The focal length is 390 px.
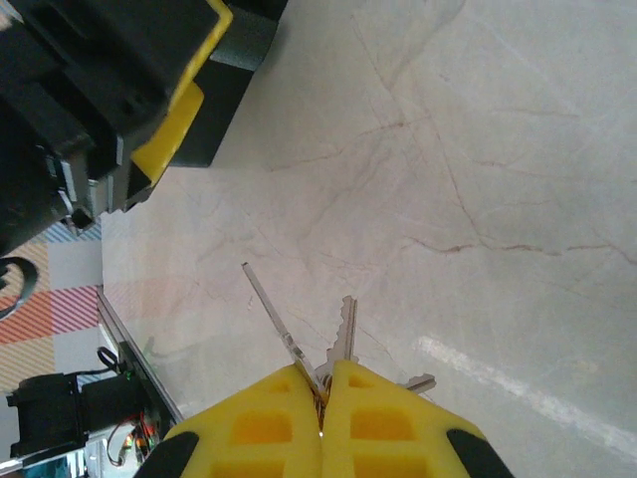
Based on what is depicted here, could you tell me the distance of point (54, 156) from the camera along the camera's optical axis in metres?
0.111

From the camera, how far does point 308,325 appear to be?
8.38 inches

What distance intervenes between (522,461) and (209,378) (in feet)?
0.853

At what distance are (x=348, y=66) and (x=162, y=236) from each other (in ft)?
0.967

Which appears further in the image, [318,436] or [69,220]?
[69,220]

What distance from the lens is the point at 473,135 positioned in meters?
0.132

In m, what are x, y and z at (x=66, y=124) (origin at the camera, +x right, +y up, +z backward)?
(-0.069, 0.032, -0.108)

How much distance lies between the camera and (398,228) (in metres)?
0.160

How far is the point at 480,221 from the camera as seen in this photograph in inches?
5.18

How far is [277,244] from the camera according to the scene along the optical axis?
232mm

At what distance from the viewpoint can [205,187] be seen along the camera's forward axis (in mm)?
309

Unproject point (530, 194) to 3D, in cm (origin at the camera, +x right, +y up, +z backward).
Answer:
(6.6, 1.4, -11.8)

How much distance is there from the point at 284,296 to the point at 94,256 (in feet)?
2.076

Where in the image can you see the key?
(344, 329)

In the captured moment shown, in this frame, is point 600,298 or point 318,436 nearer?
point 318,436

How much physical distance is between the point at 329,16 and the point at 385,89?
2.11 inches

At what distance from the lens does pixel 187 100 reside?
0.679 feet

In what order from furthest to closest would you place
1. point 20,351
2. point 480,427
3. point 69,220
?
point 20,351
point 69,220
point 480,427
